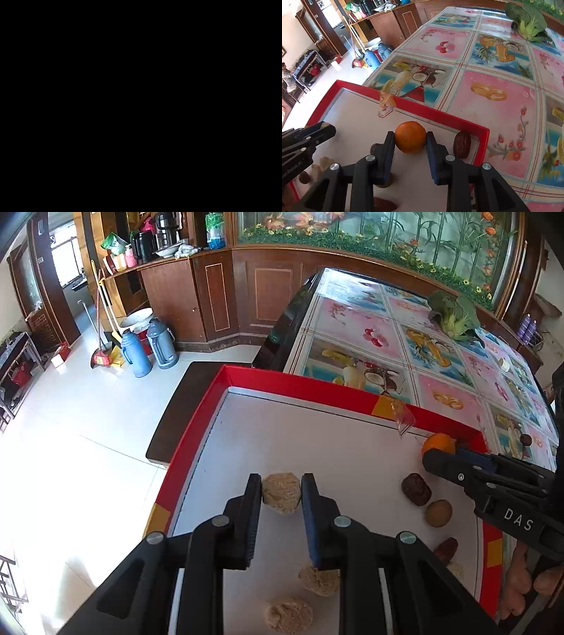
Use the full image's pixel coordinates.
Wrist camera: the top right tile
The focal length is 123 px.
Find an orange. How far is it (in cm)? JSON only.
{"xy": [410, 139], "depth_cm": 10.5}
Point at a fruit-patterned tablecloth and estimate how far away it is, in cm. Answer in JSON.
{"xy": [491, 92], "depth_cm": 13.8}
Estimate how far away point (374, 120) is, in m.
0.161
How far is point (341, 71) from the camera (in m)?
2.241
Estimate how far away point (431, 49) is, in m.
0.231
